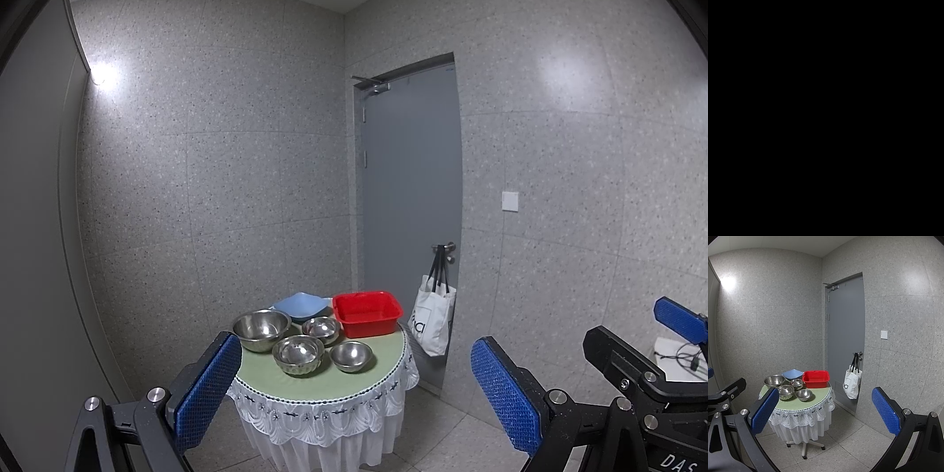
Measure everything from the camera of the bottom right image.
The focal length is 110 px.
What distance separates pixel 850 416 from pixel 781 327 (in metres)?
1.837

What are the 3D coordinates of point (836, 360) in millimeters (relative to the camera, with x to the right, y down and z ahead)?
(189, 121, 2049)

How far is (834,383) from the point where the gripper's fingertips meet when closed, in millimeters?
2106

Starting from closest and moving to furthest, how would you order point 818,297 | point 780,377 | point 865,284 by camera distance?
point 780,377
point 865,284
point 818,297

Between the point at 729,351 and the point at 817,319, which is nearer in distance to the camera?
the point at 729,351

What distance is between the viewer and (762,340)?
149.0cm

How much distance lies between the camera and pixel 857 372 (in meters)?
1.503

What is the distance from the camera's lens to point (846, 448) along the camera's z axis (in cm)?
99.3

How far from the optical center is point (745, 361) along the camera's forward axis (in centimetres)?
135.4

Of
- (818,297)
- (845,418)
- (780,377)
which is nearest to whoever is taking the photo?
(780,377)

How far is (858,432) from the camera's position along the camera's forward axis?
1247mm

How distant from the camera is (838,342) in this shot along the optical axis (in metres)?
1.933

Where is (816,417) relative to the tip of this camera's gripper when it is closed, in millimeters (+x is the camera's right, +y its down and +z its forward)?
(-64, 398, 548)

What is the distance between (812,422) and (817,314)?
6.053 feet

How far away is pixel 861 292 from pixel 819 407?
58.76 inches

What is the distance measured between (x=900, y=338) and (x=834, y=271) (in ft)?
5.151

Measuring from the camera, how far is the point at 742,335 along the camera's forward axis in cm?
127.8

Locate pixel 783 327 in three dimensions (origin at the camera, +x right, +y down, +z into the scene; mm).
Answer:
(-672, -430, 1670)

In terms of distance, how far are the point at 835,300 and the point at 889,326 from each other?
1.151 m

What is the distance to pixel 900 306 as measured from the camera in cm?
88.7

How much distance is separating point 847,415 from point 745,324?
2158 mm

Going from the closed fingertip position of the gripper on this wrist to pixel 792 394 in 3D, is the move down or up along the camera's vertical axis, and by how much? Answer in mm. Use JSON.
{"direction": "down", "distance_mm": 235}

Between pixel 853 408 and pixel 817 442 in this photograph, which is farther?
pixel 853 408

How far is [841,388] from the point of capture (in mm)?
2001

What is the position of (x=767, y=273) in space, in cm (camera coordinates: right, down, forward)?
(-93.8, -132.5, 125.8)

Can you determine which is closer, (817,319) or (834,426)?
(834,426)

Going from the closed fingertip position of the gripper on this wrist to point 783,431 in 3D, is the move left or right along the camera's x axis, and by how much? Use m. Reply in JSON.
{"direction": "left", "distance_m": 0.304}
